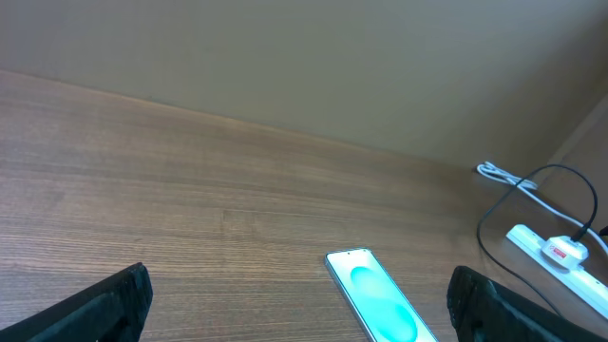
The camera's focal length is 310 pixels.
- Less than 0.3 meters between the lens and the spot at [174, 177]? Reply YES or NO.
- NO
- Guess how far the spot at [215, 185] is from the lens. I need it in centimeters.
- 41 centimeters
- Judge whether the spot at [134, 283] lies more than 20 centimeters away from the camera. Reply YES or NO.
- NO
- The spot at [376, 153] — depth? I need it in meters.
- 0.72 meters
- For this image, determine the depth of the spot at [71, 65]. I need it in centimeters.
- 49 centimeters
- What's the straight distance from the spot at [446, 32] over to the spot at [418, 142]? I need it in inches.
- 10 inches
